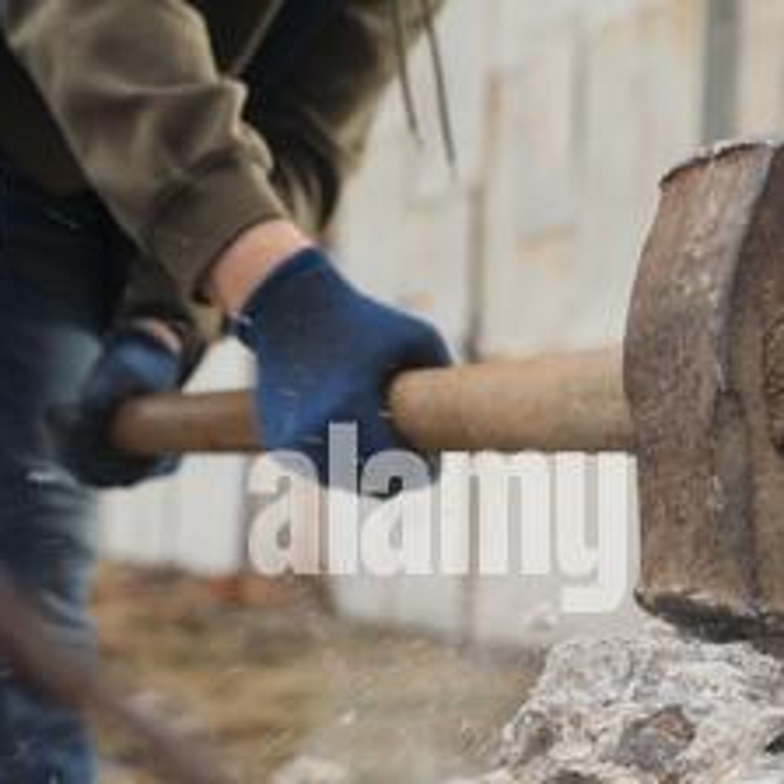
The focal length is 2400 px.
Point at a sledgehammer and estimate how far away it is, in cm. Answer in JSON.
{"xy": [677, 400], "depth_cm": 117.2}
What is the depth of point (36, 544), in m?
1.779
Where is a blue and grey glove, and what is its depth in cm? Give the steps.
Position in the image: (330, 362)
Opposite edges: (299, 253), (379, 495)
Apparent span = sqrt((379 - 299)^2 + (495 - 253)^2) = 255 px
True span ≈ 15.0 cm
Distance from the camera = focal length * true span / apparent span = 2400 * 15.0 / 255 = 141.2 cm
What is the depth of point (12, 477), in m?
1.763
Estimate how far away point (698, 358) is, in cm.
115.1
